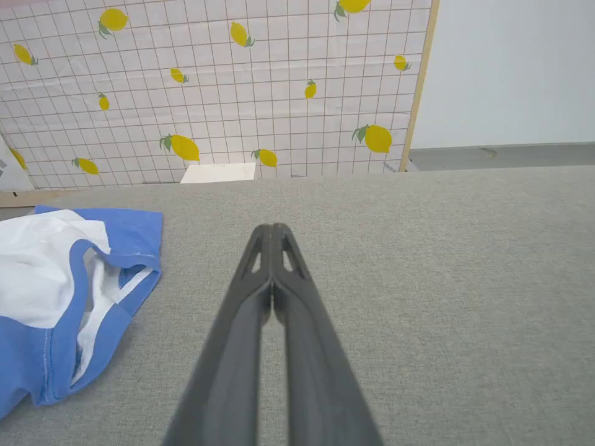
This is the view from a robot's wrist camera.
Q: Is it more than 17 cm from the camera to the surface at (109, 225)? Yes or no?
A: Yes.
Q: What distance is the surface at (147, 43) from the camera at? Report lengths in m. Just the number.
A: 0.719
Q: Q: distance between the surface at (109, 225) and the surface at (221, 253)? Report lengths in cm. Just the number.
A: 13.2
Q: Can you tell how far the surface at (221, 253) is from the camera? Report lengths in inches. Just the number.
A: 12.2
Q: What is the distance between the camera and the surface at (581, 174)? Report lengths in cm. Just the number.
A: 45.9
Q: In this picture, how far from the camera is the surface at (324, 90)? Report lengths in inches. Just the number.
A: 32.8
